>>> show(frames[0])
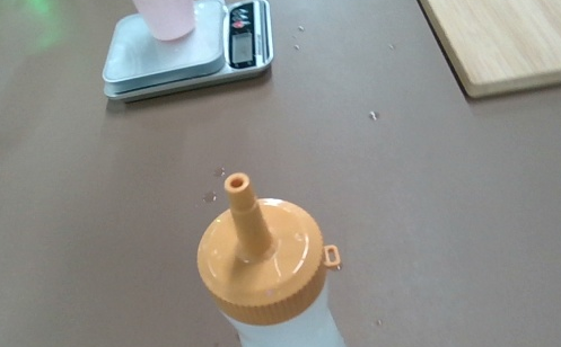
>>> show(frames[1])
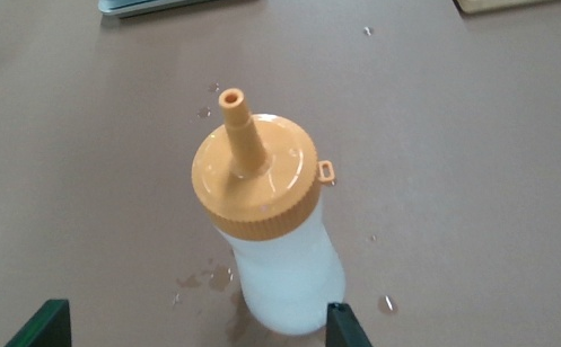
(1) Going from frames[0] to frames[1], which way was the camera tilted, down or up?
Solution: Down
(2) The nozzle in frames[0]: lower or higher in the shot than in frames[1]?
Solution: Lower
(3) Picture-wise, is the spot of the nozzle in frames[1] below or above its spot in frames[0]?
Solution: Above
